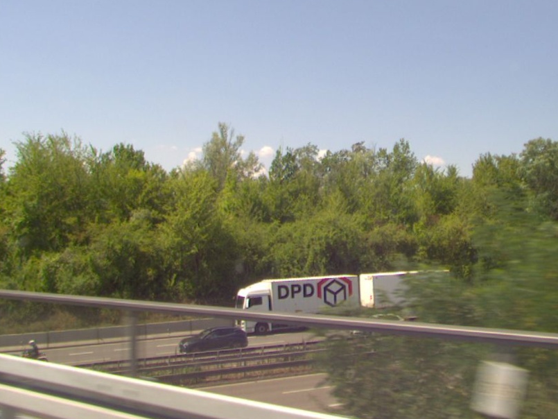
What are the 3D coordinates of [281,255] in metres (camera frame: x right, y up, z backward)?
(0.32, -3.96, -60.06)

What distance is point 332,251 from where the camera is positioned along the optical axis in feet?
206

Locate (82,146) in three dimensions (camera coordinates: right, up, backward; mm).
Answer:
(-17194, 5322, -61846)

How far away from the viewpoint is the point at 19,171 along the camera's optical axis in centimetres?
5820

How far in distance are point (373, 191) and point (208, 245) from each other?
20.3 meters

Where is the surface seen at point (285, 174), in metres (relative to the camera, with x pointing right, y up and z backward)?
(0.92, 3.93, -79.98)

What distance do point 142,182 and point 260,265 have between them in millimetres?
13328

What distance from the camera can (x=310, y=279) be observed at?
54038mm

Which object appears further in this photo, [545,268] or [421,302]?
[421,302]

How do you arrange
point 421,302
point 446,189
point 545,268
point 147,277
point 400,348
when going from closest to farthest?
point 545,268, point 400,348, point 421,302, point 147,277, point 446,189

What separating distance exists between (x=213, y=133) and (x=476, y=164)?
30.5m

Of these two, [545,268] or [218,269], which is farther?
[218,269]

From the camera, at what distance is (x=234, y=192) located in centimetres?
6777

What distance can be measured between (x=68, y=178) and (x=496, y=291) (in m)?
57.2

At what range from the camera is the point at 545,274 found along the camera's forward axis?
809 centimetres

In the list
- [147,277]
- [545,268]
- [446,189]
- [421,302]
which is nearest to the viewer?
[545,268]

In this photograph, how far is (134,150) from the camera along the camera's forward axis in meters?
67.5

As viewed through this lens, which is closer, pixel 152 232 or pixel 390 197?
pixel 152 232

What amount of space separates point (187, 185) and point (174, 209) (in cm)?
442

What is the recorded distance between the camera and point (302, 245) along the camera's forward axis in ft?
204

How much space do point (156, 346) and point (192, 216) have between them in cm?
5334

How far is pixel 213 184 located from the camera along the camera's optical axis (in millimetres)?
68229

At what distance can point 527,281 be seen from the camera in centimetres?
836
